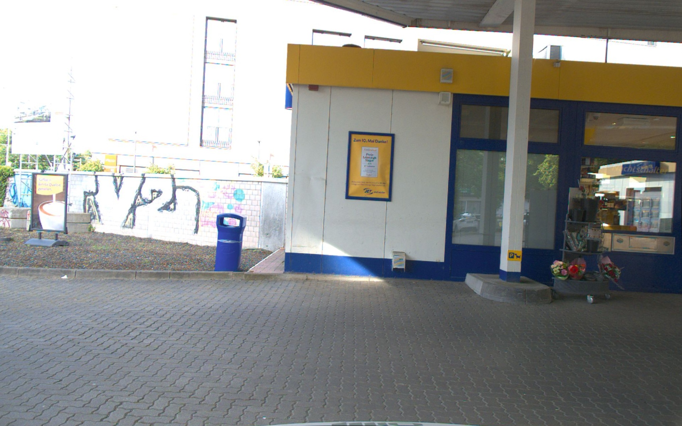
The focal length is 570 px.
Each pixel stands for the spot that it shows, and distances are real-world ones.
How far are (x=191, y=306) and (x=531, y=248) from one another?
5.39 m

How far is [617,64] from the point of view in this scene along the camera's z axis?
915 cm

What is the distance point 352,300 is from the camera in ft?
25.4

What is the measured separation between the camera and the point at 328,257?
930cm

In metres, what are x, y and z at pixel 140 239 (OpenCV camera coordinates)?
(-5.97, 0.82, 16.58)

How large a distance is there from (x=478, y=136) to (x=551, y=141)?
1.19m

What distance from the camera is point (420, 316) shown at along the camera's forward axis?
7.03 metres

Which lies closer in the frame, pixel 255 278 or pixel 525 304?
pixel 525 304

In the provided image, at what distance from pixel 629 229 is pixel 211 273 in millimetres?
6823

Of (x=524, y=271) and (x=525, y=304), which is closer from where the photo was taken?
(x=525, y=304)

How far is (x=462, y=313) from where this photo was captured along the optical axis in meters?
7.18

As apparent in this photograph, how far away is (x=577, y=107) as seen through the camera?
9270 mm

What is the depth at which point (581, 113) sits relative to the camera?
927 cm

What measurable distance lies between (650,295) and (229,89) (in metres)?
35.2

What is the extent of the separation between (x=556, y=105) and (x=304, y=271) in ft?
15.7

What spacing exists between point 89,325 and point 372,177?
4683 mm

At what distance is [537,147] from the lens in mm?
9267

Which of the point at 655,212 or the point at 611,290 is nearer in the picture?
the point at 611,290

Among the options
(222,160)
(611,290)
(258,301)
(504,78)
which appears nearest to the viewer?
(258,301)

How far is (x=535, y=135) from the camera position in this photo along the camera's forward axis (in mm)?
9344

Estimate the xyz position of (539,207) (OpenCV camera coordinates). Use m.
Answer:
(3.14, -0.04, 9.36)

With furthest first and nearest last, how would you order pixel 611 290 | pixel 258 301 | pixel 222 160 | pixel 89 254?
pixel 222 160 → pixel 89 254 → pixel 611 290 → pixel 258 301

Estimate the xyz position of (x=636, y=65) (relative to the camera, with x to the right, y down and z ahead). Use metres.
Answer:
(4.62, -2.20, 9.15)
